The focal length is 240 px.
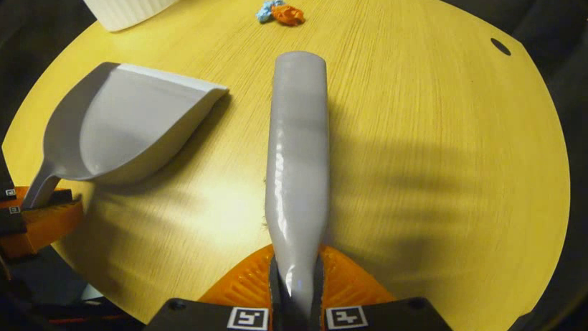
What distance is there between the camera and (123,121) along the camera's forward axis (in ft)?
0.592

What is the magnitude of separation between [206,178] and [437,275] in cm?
19.0

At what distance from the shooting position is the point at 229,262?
14.3cm

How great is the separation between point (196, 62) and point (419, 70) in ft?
0.717

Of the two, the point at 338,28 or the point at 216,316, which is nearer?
the point at 216,316

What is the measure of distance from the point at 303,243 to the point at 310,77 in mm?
98

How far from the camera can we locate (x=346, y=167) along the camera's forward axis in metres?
0.162

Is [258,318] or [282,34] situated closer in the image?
[258,318]

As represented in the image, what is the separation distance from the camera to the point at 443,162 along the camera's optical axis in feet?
0.531

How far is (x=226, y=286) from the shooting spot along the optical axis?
3.47 inches

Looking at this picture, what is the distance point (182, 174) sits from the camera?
16.4 centimetres

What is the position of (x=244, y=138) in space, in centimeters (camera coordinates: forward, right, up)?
(17.1, -3.6, 2.3)

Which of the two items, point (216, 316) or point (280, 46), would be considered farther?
point (280, 46)

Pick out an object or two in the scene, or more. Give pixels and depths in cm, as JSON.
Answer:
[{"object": "broom", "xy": [297, 155], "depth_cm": 11.1}]

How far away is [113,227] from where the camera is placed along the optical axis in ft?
0.495

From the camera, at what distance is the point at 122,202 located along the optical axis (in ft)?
0.518

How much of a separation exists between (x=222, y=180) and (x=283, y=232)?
7.8cm

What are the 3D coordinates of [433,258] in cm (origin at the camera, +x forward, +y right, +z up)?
(13.9, 10.3, -7.6)
